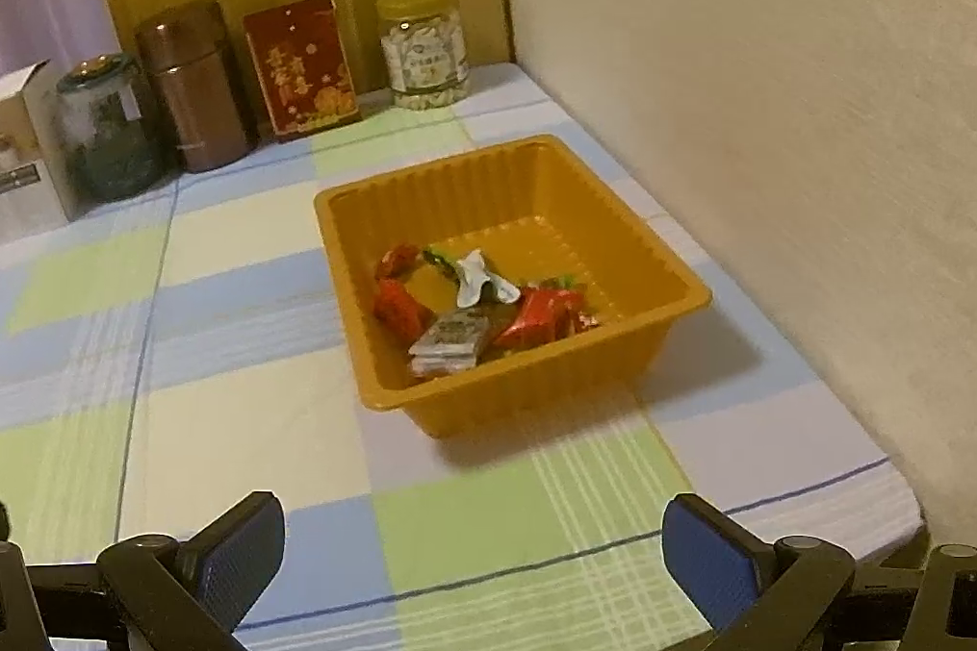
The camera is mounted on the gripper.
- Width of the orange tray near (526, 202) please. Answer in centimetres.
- 21.1cm
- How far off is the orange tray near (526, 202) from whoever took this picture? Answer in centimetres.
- 62.1cm
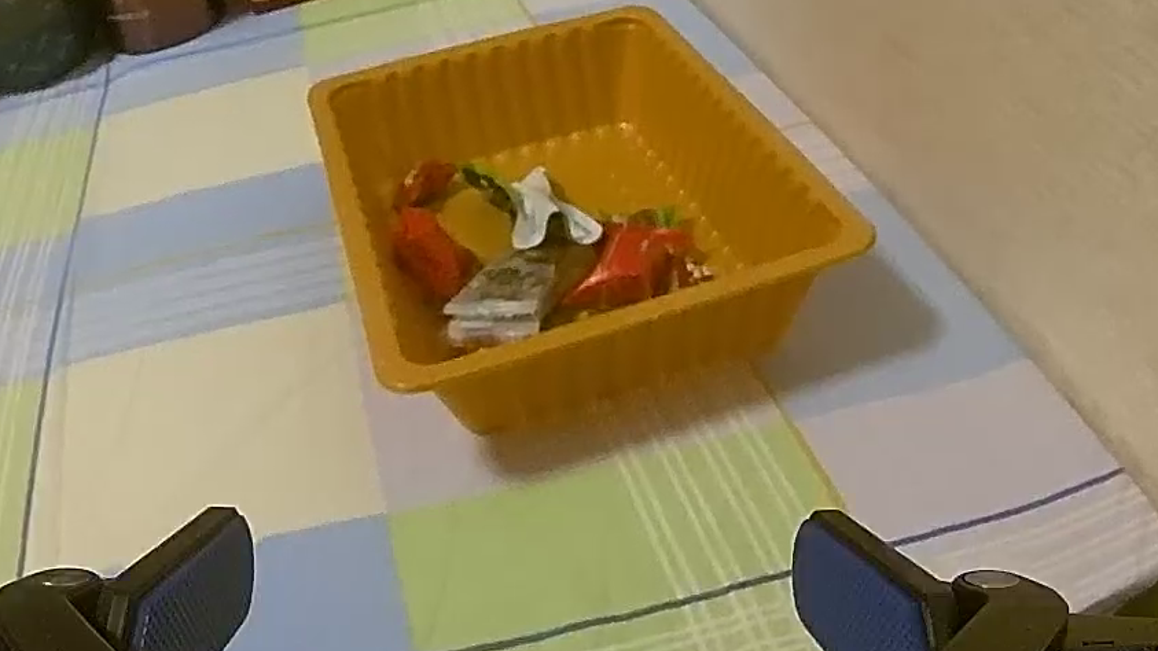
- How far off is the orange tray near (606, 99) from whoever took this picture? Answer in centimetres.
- 62.3cm
